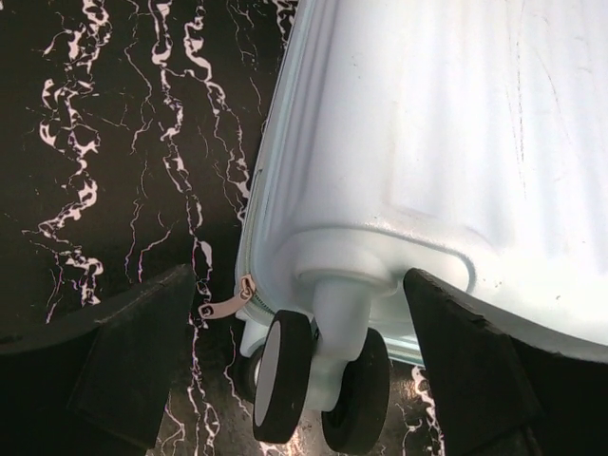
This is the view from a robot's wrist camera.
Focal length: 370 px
Prompt: Versus the luggage at (435, 142), is the black caster wheel at (281, 389) further right or further left in the image?
Response: left

Prompt: In the image, to move the luggage at (435, 142) to the black caster wheel at (281, 389), is the direction down or up?
Response: down

